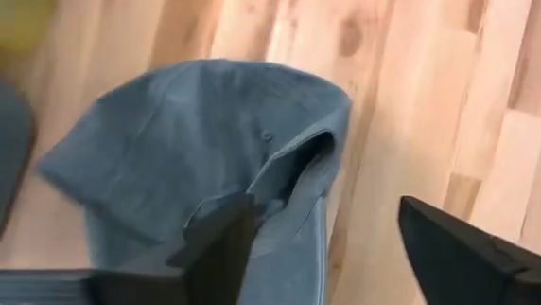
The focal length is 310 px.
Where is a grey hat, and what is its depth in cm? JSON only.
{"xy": [219, 128], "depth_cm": 22.7}
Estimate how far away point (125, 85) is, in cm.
21.9
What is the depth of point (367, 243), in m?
0.271
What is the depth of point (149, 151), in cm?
22.1
